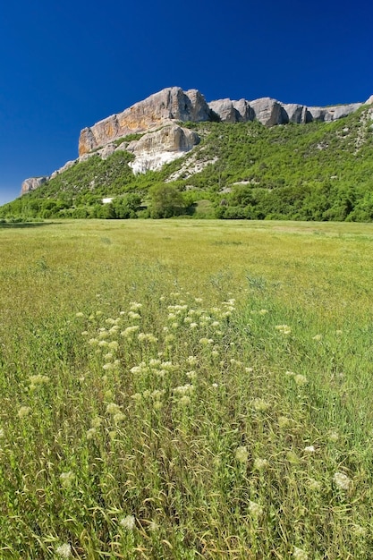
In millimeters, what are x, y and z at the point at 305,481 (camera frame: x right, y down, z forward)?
(954, 1617, 2180)

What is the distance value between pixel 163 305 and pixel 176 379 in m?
3.16

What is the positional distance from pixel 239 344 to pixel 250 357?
1.38 ft

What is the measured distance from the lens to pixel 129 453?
2.40 metres

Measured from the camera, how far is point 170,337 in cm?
392

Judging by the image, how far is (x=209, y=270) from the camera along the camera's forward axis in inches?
458

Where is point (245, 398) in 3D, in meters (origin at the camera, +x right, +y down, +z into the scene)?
(0.72, 1.44, 3.30)

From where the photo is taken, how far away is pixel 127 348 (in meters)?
4.35

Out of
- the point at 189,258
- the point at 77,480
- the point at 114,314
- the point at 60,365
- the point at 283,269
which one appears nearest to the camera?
the point at 77,480

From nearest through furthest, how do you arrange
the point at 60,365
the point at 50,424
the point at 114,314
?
the point at 50,424, the point at 60,365, the point at 114,314

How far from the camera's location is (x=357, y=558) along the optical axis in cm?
170

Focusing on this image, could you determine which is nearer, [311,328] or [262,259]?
[311,328]

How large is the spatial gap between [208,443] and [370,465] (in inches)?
53.7

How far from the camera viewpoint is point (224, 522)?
6.54 ft

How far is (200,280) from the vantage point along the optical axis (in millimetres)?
9664

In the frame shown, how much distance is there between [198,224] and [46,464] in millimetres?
50067

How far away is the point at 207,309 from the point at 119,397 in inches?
138

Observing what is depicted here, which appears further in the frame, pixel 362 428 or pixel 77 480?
pixel 362 428

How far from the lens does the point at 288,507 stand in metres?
2.02

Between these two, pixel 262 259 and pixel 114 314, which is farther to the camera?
pixel 262 259

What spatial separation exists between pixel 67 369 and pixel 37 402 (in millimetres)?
705

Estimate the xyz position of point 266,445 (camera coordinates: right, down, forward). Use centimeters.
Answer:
(74, 155, 254)

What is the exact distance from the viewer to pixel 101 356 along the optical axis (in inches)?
169
